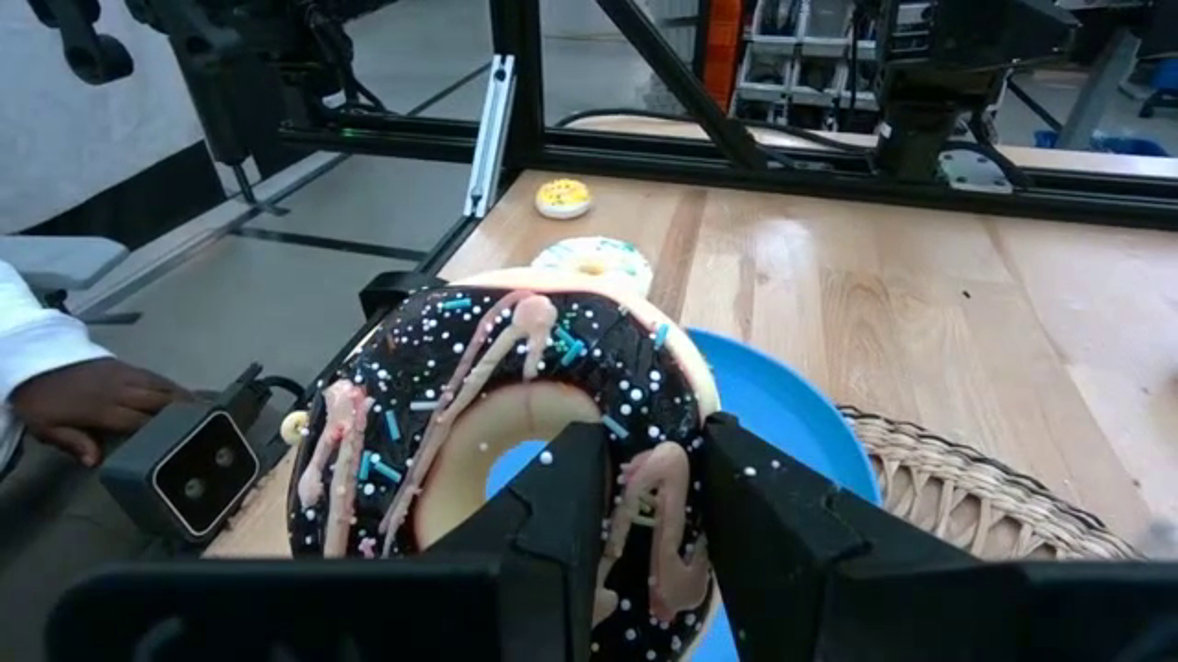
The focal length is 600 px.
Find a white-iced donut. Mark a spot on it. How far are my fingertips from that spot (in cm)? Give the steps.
Where the fingertips would meet: at (652, 439), depth ≈ 10.9 cm
White-iced donut: at (602, 258), depth ≈ 40.5 cm
Forward = object depth − fingertip depth = 40.5 − 10.9 = 29.6 cm
Right of the fingertips ≈ -0.5 cm
Down from the fingertips ≈ -7.2 cm
Distance = √(forward² + right² + down²) = √(29.6² + (-0.5)² + (-7.2)²) = 30.5 cm
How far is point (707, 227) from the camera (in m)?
0.502
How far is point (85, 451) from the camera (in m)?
0.542
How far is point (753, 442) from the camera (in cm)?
9.1
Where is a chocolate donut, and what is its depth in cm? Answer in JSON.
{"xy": [512, 352], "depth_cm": 9.8}
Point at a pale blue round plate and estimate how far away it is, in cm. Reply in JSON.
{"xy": [779, 405], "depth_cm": 29.3}
